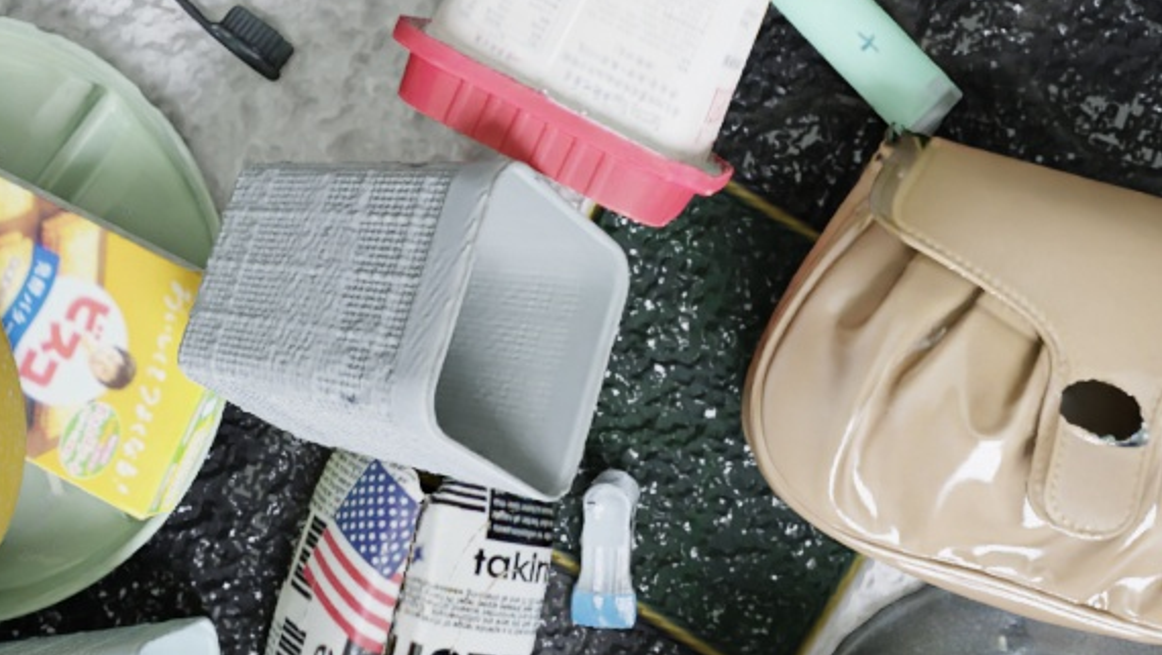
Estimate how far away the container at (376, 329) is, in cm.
61.7
